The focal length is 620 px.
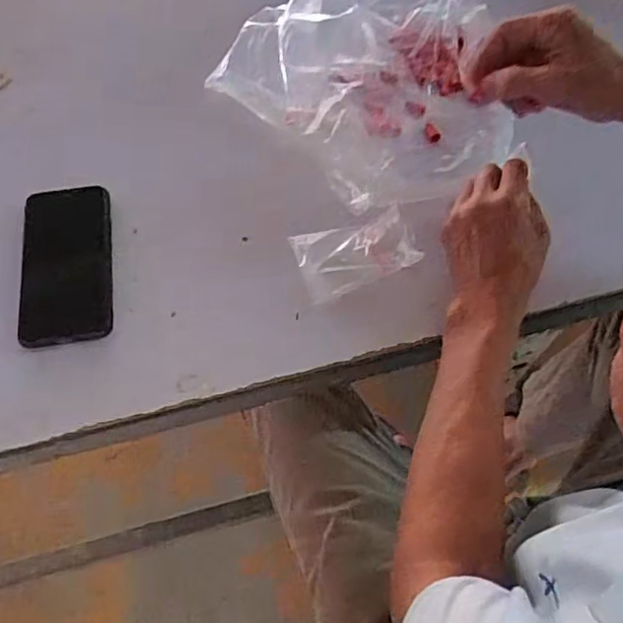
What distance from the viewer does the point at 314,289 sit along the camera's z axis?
0.551 metres

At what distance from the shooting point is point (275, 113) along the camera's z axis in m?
0.637

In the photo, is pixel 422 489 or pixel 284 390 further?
pixel 284 390

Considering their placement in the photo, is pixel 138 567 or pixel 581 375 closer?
pixel 581 375

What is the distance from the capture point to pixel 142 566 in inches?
45.43

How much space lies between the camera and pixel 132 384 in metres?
0.506

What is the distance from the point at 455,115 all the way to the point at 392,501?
1.339ft

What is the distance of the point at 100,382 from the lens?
50.5cm

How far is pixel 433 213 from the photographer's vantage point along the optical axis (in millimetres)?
587

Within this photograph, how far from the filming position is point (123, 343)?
524 millimetres

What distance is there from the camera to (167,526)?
1.056 meters

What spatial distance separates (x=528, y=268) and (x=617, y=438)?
26.1cm

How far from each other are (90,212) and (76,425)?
20.8cm

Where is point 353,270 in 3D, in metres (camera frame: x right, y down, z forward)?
(0.037, -0.036, 0.552)

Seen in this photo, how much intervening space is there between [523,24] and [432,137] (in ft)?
0.527

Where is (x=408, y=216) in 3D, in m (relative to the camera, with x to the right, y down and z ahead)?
(0.092, -0.090, 0.583)

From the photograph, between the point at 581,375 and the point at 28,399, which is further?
the point at 581,375

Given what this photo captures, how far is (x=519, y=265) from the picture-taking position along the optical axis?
0.504 metres

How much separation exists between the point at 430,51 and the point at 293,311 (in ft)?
1.155

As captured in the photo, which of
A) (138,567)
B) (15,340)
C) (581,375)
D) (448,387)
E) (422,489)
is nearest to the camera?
(422,489)

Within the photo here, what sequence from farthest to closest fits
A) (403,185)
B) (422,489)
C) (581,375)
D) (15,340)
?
(581,375)
(403,185)
(15,340)
(422,489)

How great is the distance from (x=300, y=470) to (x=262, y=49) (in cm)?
42.4

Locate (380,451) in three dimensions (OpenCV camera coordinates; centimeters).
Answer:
(7.3, 14.9, 65.4)
